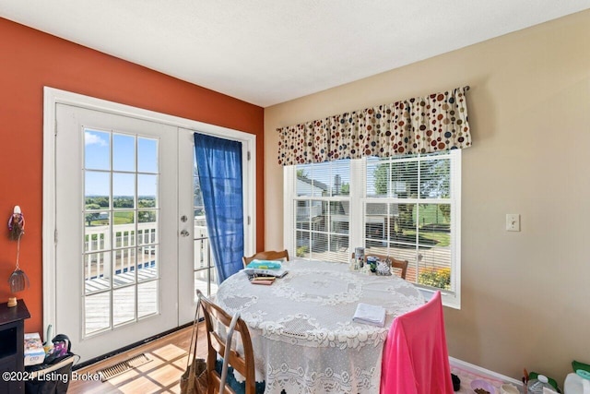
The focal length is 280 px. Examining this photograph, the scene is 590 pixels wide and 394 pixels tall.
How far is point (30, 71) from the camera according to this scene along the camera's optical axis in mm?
1932

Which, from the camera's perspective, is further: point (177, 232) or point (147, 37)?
point (177, 232)

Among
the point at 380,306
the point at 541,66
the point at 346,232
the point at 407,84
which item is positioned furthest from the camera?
the point at 346,232

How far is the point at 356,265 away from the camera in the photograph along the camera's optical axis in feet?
7.16

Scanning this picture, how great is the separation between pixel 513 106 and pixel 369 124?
3.49 feet

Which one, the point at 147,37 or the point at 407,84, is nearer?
the point at 147,37

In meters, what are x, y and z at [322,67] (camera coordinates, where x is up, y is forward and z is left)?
(1.16, 2.53, -0.24)

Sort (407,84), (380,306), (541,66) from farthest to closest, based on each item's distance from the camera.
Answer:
(407,84)
(541,66)
(380,306)

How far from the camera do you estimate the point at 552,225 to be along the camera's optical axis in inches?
73.0

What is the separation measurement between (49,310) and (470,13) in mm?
3484

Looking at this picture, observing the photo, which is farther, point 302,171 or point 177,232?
point 302,171

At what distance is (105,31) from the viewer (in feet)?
6.49

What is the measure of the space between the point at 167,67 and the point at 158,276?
1.91 meters

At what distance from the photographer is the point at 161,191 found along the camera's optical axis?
2.65m

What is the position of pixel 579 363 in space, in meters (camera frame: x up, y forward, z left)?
(-1.03, 1.75, -1.76)

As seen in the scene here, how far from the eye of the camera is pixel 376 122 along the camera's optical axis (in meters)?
2.60

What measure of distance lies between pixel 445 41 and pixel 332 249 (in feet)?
6.88

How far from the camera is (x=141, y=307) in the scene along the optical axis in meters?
2.53

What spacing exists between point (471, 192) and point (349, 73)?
1485 mm

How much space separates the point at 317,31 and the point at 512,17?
1257 mm

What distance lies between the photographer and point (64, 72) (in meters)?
2.07

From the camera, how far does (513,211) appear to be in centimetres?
199

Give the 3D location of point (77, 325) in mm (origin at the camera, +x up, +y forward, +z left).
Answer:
(-990, 2176, 1677)
